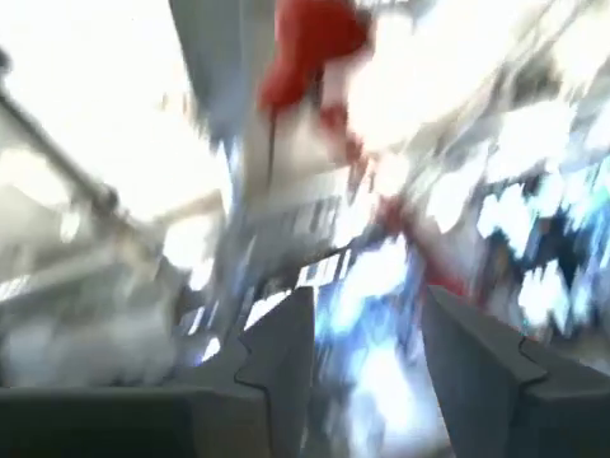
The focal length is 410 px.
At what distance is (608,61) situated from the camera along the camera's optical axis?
109.78 inches

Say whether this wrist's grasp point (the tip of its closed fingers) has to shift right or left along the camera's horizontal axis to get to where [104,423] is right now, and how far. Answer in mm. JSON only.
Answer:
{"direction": "left", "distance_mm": 35}

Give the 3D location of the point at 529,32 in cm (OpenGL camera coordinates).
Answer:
(169.1, 147.9, -298.3)

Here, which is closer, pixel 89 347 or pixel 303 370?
pixel 303 370

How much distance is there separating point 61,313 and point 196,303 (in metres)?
1.40

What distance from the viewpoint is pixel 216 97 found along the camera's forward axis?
9.066ft

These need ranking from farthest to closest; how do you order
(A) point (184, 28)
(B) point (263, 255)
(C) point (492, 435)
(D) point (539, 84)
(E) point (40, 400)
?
(B) point (263, 255), (D) point (539, 84), (A) point (184, 28), (C) point (492, 435), (E) point (40, 400)

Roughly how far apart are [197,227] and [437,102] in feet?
7.82

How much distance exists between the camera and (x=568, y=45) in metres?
2.92

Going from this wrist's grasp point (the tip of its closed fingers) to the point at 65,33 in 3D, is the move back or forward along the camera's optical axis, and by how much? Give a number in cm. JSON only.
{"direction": "forward", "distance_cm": 216.6}

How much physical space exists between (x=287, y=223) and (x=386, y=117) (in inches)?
52.60

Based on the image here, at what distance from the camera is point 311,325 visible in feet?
0.28

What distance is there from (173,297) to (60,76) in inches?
85.70

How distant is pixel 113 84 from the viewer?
8.454 ft

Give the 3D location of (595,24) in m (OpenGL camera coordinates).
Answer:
(2.097, 1.472, -2.821)

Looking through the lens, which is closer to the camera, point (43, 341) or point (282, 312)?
point (282, 312)

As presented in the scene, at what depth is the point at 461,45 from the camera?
311.8cm

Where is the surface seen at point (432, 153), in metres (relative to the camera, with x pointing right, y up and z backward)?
(1.111, 0.654, -3.510)

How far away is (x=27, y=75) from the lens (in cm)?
240.7

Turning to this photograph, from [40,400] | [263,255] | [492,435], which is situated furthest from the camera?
[263,255]

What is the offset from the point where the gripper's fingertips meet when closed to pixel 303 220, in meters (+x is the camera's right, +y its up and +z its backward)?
(-0.028, 0.098, -3.917)

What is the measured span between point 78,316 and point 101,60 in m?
2.70

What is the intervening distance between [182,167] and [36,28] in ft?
4.12

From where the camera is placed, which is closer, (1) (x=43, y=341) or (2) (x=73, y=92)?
(2) (x=73, y=92)

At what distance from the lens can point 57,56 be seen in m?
2.35

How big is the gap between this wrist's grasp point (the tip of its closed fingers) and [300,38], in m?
0.33

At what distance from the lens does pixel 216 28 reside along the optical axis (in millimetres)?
2517
